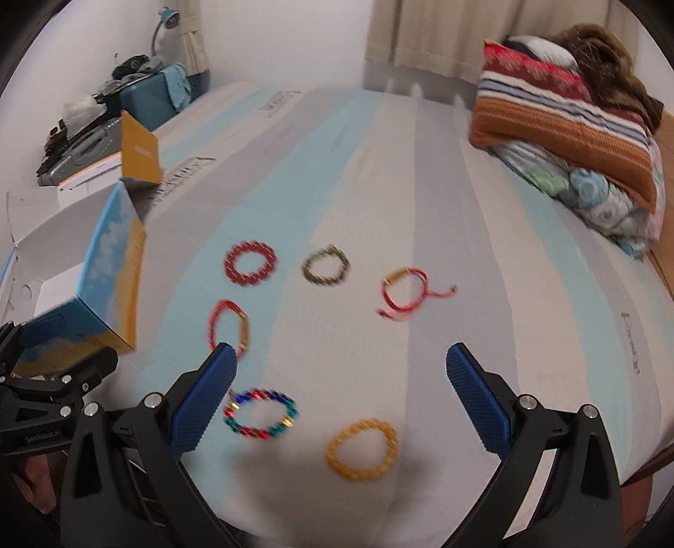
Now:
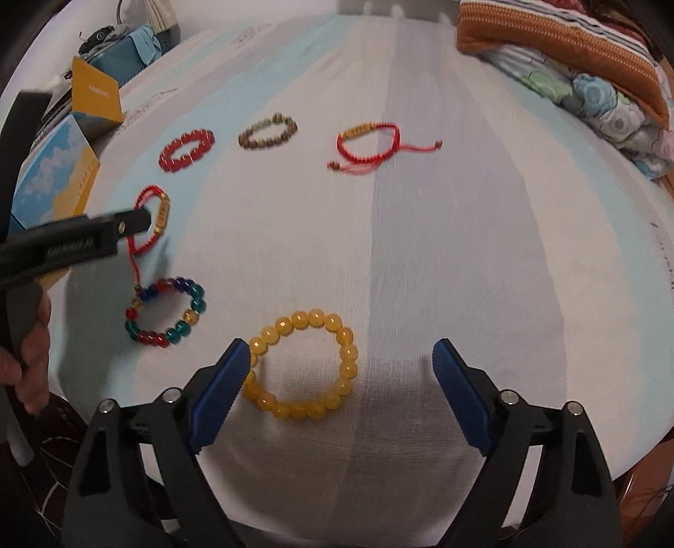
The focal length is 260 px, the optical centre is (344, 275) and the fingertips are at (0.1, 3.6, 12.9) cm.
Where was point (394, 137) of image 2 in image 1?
[423, 285]
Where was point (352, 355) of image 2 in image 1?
[395, 444]
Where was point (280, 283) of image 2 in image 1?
[350, 401]
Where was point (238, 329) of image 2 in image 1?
[324, 429]
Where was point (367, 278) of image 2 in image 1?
[404, 398]
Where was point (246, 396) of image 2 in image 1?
[330, 468]
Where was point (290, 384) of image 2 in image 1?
[356, 460]
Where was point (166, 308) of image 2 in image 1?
[264, 412]
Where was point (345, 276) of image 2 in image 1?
[391, 398]
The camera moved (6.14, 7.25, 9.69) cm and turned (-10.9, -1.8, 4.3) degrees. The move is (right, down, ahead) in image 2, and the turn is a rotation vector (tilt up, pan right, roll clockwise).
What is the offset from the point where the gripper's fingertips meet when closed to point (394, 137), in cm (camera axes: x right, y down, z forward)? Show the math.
Match in image 1: (423, 285)
Lens distortion: too large to triangulate
Depth by eye ≈ 21.4 cm
Right of the camera ≈ 4.7 cm
Down from the camera ≈ -12.8 cm
From the fingertips = (right, down, depth) − fingertips = (4.7, -12.8, 21.4) − (0.1, 3.6, 12.9) = (4.6, -16.4, 8.5) cm
Between the fingers? no
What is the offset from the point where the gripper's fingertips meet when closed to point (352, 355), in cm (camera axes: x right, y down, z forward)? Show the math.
Match in image 1: (395, 444)
Lens distortion: too large to triangulate
Depth by eye ≈ 13.9 cm
Right of the camera = (x − centre x) × depth / focal length = (352 − 344) × 13.9 / 260 = 0.4 cm
Down from the camera = (y − centre y) × depth / focal length = (355 − 275) × 13.9 / 260 = 4.3 cm
From the fingertips = (right, down, depth) − fingertips = (0.4, 4.3, 13.9) − (0.1, 3.6, 12.9) = (0.3, 0.7, 1.0) cm
Between the fingers? maybe
